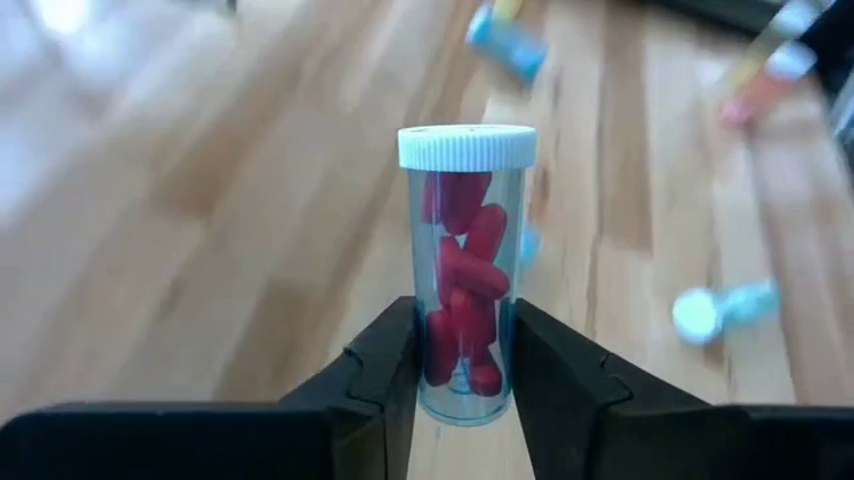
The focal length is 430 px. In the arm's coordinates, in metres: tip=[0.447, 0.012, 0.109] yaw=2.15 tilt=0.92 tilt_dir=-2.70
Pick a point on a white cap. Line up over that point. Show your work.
White cap: at (467, 148)
Spot straight below the gripper: (469, 318)
Offset right in the image: about -0.011 m
Offset up in the image: about 0.014 m
Image right, in the arm's axes = (cos(yaw), sin(yaw)) = (cos(2.15), sin(2.15)) = (-0.547, 0.837)
Image up, in the arm's axes = (-sin(yaw), cos(yaw)) = (-0.837, -0.547)
Move = offset right * image right + offset up * image up = -0.011 * (-0.547, 0.837) + 0.014 * (-0.837, -0.547) = (-0.006, -0.017) m
New position = tip + move = (0.447, 0.012) + (-0.006, -0.017) = (0.441, -0.005) m
Distance to move = sqrt((-0.006)^2 + (-0.017)^2) = 0.018 m
Lined up before moving (within 0.02 m)? 0.018 < 0.02, so yes
